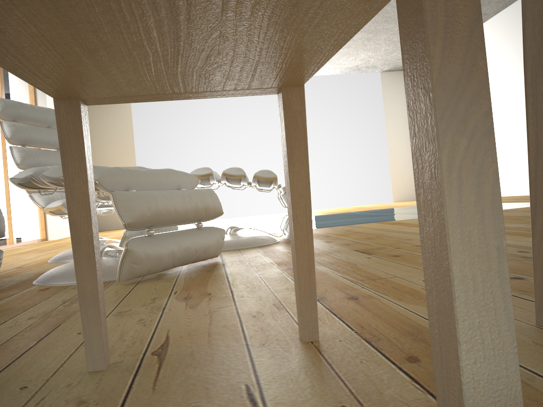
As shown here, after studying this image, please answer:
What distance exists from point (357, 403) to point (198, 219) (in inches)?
54.5

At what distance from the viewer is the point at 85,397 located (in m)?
0.58

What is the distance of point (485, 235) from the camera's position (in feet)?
0.98

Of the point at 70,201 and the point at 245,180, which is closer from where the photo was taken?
the point at 70,201

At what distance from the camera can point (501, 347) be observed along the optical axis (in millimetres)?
296

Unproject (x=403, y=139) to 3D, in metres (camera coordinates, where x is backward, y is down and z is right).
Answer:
(-8.79, -0.94, 2.47)

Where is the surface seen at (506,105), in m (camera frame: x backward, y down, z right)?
(-6.27, -1.12, 3.14)

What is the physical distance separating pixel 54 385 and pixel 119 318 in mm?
385

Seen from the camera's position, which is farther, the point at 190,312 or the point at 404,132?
the point at 404,132

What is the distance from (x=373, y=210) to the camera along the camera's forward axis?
233 inches

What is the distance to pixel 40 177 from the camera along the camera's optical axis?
5.40 ft

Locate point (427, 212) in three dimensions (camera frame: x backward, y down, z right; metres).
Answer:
(-0.32, 0.02, 0.11)

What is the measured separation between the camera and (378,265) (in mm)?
1424

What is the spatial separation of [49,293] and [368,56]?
7093 mm

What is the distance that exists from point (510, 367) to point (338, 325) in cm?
52

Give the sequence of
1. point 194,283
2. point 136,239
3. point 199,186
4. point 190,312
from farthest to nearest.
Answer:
point 199,186, point 136,239, point 194,283, point 190,312

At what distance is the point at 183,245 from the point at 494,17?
6280 millimetres

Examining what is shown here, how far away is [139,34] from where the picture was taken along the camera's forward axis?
1.44 ft

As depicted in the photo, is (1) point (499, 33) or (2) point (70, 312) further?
(1) point (499, 33)

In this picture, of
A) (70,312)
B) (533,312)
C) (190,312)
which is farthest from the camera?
(70,312)

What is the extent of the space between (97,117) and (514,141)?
6.48 meters

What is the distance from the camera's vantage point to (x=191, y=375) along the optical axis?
63cm

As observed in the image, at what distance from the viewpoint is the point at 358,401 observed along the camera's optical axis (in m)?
0.50
